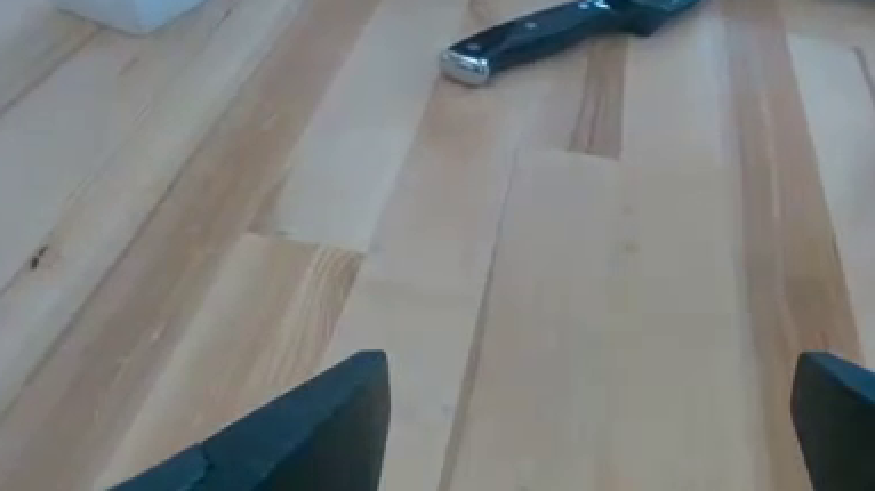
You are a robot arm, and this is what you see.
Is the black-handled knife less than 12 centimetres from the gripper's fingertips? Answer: no
